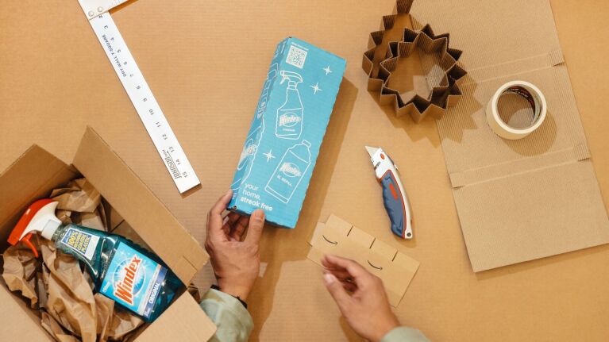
The roll of packing tape lies at roughly 43.8 in from the camera.
In camera coordinates, the die-cut cardboard piece at pixel [364, 255] has a depth of 43.0 in.
The estimated depth of the blue knife grip from the camera is 42.9 in.
The blue product carton appears at a camera distance of 41.8 in.
In this image, the depth of pixel [598, 205] is roughly 43.4 in.
